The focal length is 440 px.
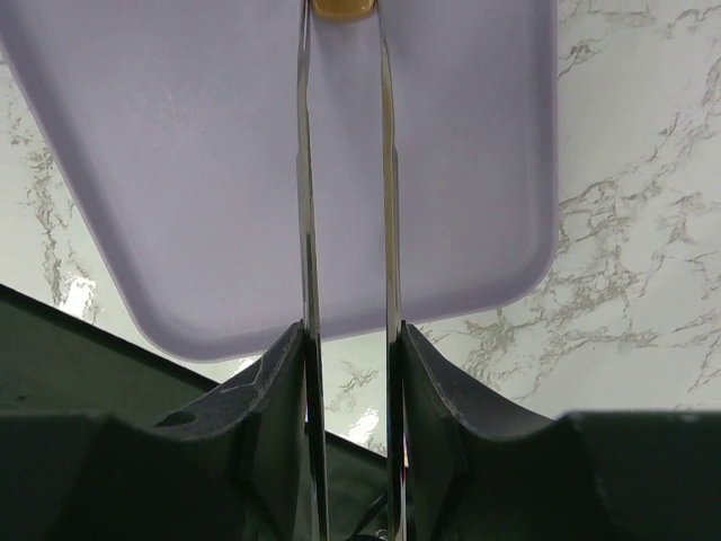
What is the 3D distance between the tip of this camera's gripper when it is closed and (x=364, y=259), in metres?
0.087

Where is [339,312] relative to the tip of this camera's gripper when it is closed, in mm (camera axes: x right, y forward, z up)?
(-8, 93, -2)

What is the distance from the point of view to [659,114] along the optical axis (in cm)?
20.9

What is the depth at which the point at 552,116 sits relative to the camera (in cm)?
20.3

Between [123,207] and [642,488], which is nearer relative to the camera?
[642,488]

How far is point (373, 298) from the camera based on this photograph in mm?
240

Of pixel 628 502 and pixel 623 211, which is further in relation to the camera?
pixel 623 211

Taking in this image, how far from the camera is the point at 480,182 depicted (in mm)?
217

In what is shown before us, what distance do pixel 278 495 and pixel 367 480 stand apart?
23.7 cm

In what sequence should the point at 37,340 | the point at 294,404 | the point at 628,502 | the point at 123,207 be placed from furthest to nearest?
the point at 37,340
the point at 123,207
the point at 294,404
the point at 628,502

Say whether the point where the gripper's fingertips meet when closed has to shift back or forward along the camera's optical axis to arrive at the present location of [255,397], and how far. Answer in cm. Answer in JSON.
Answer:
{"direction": "back", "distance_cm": 6.4}

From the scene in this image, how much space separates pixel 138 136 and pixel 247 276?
8.4 centimetres

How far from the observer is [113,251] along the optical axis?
21.8 cm

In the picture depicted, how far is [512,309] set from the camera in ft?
0.827

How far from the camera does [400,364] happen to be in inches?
5.21

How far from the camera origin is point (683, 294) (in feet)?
0.831

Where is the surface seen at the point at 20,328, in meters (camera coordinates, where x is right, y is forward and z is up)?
(-0.185, 0.239, -0.031)

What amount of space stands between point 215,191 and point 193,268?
0.044 m

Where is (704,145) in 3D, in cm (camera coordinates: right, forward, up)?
(17.2, 21.7, 6.2)

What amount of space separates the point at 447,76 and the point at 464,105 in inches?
0.60

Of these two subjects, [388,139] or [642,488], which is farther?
[388,139]

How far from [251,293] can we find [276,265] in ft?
0.071

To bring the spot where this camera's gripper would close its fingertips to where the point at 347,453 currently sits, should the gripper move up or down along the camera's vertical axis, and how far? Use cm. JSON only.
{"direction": "down", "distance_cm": 10.0}

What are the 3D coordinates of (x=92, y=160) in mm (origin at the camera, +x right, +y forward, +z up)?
(-124, 203, 52)

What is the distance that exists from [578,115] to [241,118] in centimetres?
15.8

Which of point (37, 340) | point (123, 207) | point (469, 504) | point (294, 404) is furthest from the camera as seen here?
point (37, 340)

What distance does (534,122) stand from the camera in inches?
8.10
